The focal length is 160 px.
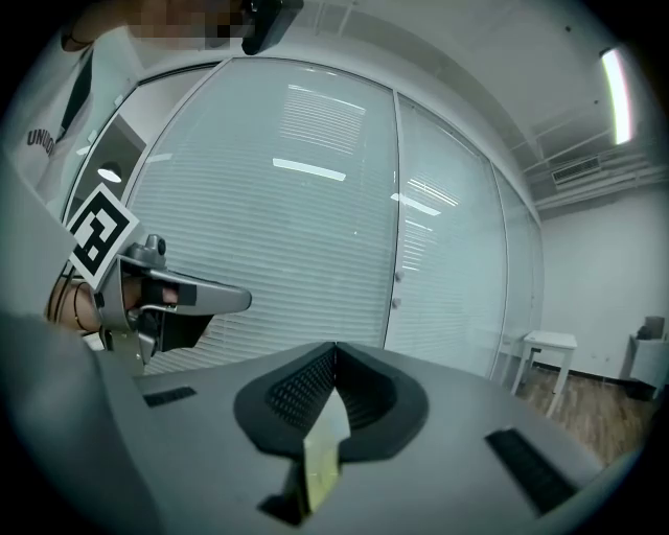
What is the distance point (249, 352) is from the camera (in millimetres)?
418

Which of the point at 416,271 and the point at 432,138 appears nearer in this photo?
the point at 416,271

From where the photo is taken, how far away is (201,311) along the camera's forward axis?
11.3cm

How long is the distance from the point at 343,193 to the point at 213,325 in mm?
596

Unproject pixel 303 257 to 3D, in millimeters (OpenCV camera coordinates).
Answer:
(-96, -26, 475)

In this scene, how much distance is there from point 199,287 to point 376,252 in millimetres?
504

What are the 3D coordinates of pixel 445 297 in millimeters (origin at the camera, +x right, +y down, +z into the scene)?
(481, 136, 599)

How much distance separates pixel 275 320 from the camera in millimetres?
446

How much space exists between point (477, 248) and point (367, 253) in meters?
0.677

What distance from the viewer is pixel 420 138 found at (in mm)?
638

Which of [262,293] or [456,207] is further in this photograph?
[456,207]

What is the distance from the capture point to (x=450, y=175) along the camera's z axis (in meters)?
0.666

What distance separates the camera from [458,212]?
655mm

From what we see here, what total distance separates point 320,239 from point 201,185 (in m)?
0.449

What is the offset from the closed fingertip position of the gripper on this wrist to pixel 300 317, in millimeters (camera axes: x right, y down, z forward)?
(-99, 104, 359)

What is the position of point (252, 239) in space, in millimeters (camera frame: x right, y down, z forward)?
(-247, -78, 437)

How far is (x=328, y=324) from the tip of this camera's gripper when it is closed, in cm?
40.3

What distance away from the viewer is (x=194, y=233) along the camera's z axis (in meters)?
0.392

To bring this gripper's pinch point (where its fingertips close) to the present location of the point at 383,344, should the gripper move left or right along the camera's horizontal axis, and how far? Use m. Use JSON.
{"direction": "right", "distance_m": 0.182}

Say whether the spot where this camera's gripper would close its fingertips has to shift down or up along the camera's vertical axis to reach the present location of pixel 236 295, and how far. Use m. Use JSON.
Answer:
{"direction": "up", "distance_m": 0.024}

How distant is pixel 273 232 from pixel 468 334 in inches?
40.18

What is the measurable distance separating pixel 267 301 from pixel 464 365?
1.054 metres

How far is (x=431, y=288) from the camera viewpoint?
577 millimetres

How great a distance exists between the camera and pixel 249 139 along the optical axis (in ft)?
1.437

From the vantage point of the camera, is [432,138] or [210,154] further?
[432,138]
